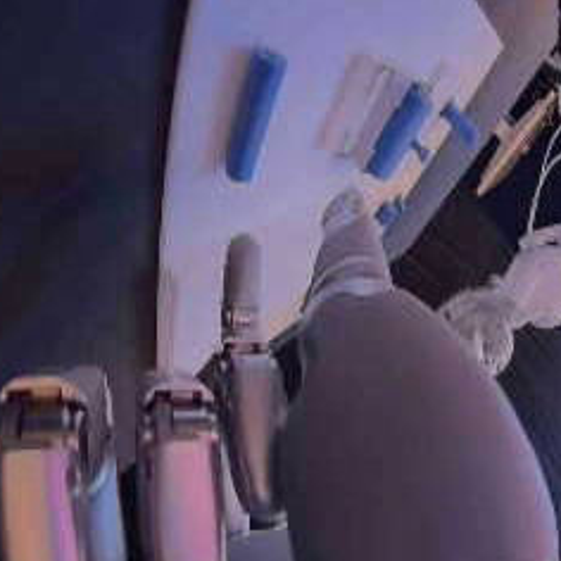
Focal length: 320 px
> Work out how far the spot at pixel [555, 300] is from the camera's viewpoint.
32.7 centimetres from the camera.
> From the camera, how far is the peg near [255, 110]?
About 12.4 centimetres.
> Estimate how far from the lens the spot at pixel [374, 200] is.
It's roughly 33.6 centimetres from the lens.
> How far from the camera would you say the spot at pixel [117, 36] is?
That's 8.4 centimetres.
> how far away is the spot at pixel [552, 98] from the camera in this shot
The camera is 112.3 centimetres from the spot at pixel [552, 98].
